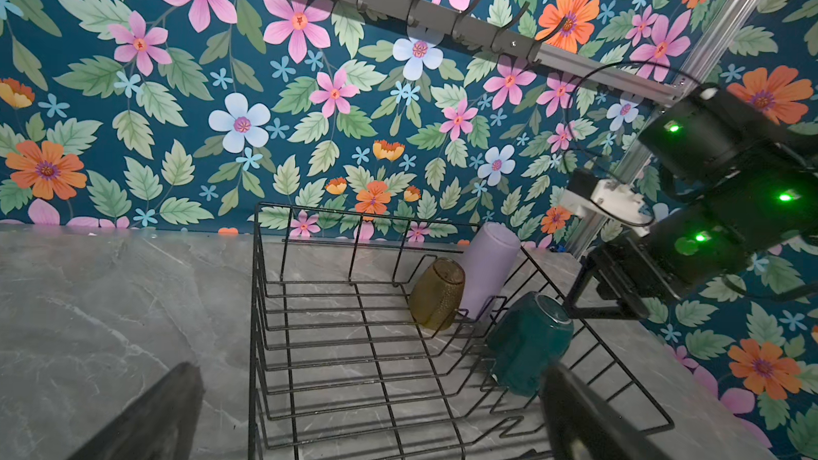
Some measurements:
<question>which direction does the teal mug need to go to line up with the gripper, right or left as seen in the picture?</question>
<answer>left</answer>
<question>Quick one: left or right to back the gripper off from the dish rack at pixel (379, 405)?</question>
<answer>left</answer>
